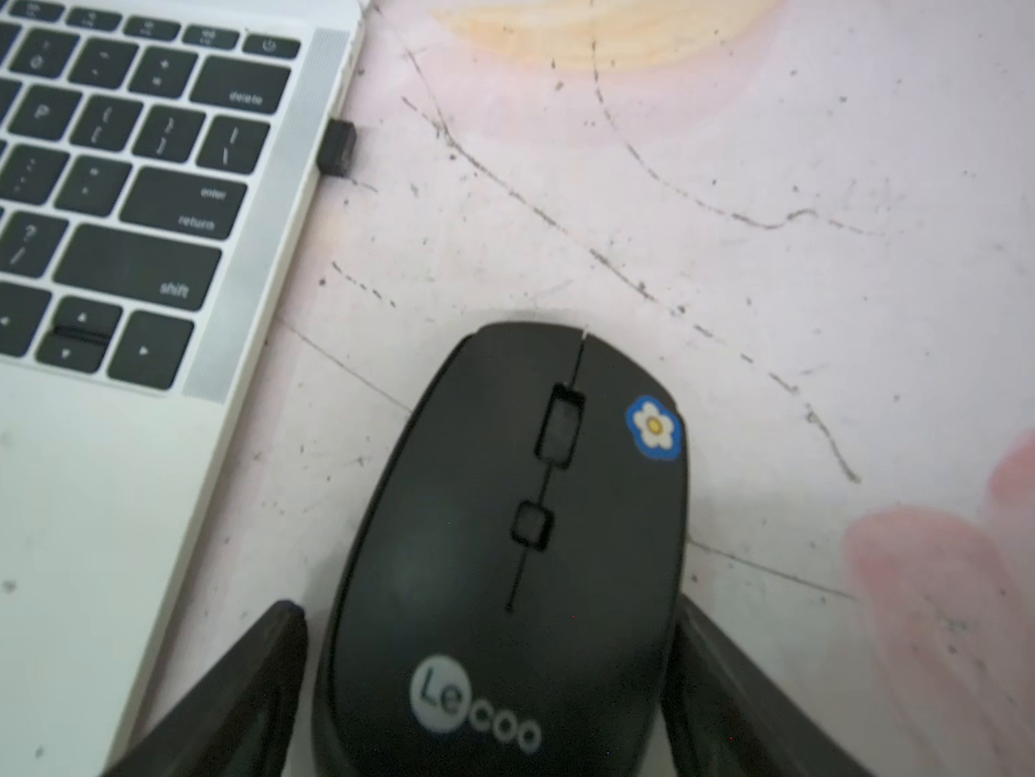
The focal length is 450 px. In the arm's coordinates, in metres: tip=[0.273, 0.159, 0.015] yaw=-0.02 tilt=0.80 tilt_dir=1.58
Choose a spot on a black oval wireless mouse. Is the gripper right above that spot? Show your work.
Black oval wireless mouse: pixel (519, 500)
Where the gripper would land: (477, 621)
Offset right in the image ≈ 0.009 m
Offset up in the image ≈ 0.021 m
Image right, in the arm's axes = (cos(yaw), sin(yaw)) = (cos(-0.02), sin(-0.02)) = (1.000, -0.020)
Image up, in the arm's axes = (-sin(yaw), cos(yaw)) = (0.020, 1.000)
Move = offset right · image right + offset up · image up = 0.009 · (1.000, -0.020) + 0.021 · (0.020, 1.000) = (0.009, 0.021) m
Target = tip + move = (0.273, 0.159) + (0.009, 0.021) = (0.282, 0.180) m
Distance to move = √(0.009² + 0.021²) = 0.023 m
Lined up (within 0.02 m)? 0.023 ≥ 0.02, so no
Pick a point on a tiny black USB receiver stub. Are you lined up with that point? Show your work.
Tiny black USB receiver stub: pixel (338, 148)
Where the gripper would land: (477, 621)
Offset right in the image ≈ -0.038 m
Offset up in the image ≈ 0.107 m
Image right, in the arm's axes = (cos(yaw), sin(yaw)) = (cos(-0.02), sin(-0.02)) = (1.000, -0.020)
Image up, in the arm's axes = (-sin(yaw), cos(yaw)) = (0.020, 1.000)
Move = offset right · image right + offset up · image up = -0.038 · (1.000, -0.020) + 0.107 · (0.020, 1.000) = (-0.036, 0.108) m
Target = tip + move = (0.273, 0.159) + (-0.036, 0.108) = (0.237, 0.267) m
Distance to move = √((-0.036)² + 0.108²) = 0.114 m
Lined up (within 0.02 m)? 0.114 ≥ 0.02, so no
